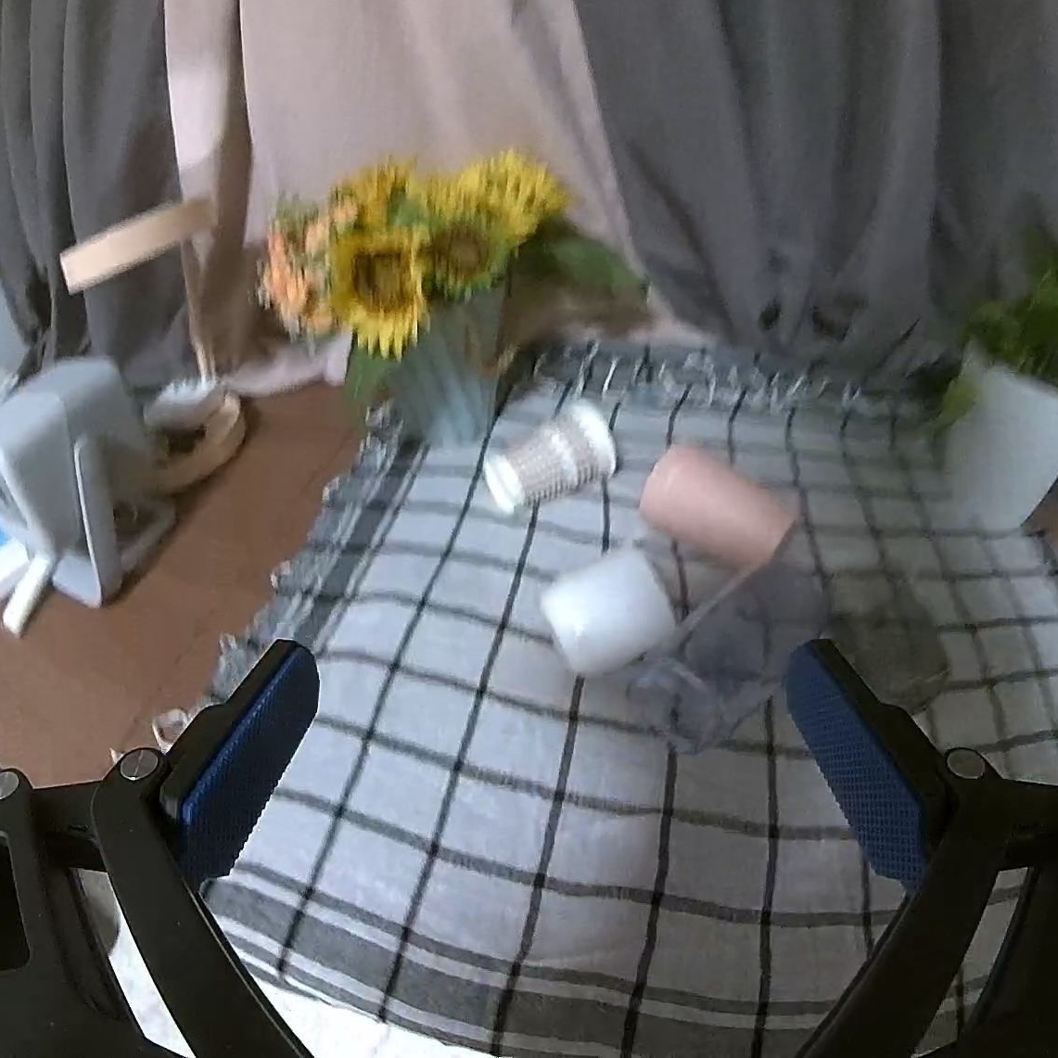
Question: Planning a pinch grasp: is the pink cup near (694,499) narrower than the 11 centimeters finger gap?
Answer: Yes

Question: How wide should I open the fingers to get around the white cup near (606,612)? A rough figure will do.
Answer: 7 centimeters

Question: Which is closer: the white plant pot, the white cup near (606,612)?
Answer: The white cup

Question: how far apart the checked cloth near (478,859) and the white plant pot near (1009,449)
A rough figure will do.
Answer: 51 centimeters

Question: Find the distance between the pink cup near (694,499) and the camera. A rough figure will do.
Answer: 40 centimeters

